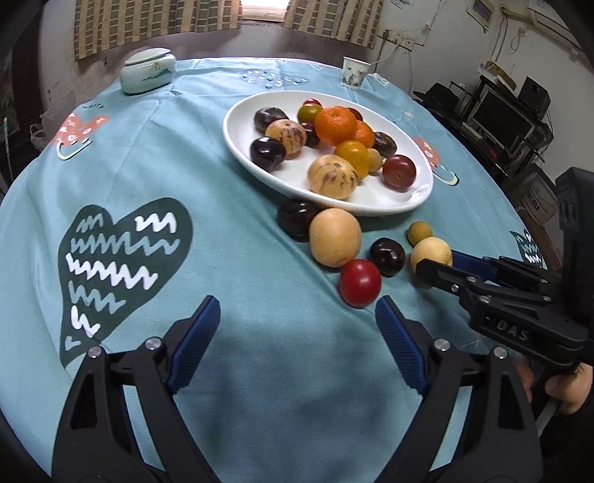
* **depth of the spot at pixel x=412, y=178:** 221 millimetres
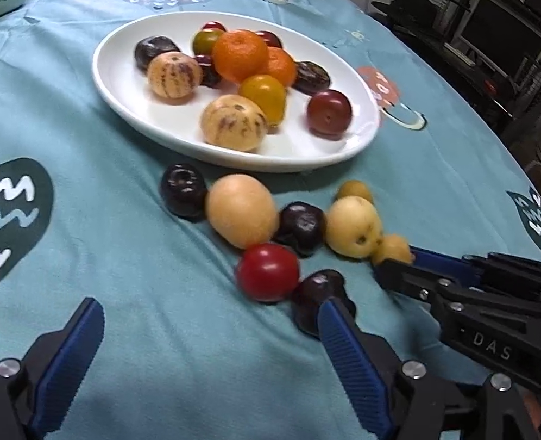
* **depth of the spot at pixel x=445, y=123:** 389 millimetres
